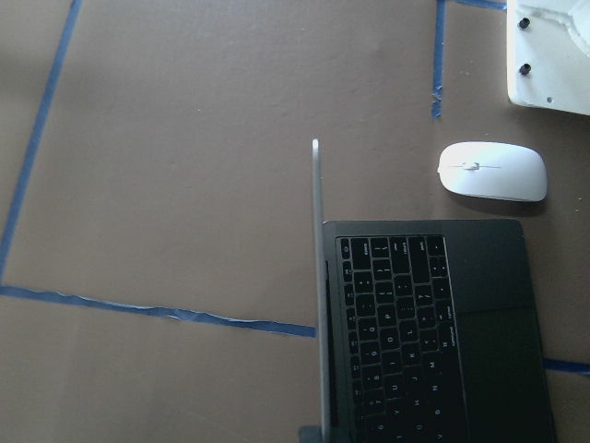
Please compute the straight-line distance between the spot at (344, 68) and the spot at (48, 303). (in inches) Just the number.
14.6

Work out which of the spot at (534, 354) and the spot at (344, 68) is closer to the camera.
spot at (534, 354)

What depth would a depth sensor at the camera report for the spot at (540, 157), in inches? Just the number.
17.9

